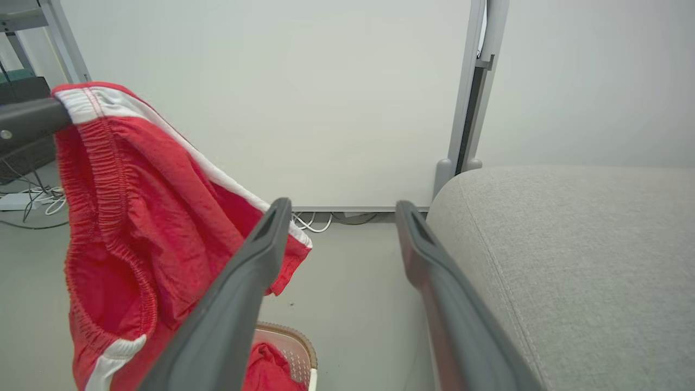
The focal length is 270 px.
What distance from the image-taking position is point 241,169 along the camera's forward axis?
787 millimetres

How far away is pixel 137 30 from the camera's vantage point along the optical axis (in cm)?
60.5

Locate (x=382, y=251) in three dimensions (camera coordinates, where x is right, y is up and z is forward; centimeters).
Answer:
(10.9, -17.0, 77.2)

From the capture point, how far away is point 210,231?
18.9cm

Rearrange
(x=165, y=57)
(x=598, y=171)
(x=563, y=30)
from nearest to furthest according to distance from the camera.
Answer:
(x=598, y=171) → (x=563, y=30) → (x=165, y=57)

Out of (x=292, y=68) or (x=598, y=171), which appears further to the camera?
(x=292, y=68)

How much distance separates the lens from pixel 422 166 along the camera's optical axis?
742 mm

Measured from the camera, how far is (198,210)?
18.4 cm

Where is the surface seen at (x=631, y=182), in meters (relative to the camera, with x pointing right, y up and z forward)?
(0.404, 0.014, 0.352)

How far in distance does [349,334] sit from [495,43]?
0.71m

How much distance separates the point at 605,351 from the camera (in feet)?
0.59

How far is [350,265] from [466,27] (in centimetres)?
63.2

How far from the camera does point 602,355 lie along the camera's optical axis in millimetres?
179

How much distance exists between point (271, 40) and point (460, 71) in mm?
440

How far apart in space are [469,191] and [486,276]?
16.1 centimetres

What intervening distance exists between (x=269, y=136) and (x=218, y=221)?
576 mm

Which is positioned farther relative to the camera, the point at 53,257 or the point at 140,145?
the point at 53,257

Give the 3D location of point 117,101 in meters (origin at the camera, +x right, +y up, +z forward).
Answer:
(-0.142, 0.057, 0.160)

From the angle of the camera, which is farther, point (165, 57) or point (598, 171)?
point (165, 57)

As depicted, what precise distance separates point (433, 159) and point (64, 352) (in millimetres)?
984

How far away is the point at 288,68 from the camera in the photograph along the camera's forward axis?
2.068 feet

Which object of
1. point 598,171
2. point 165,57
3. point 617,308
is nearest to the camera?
point 617,308

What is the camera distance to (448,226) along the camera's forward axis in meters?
0.40
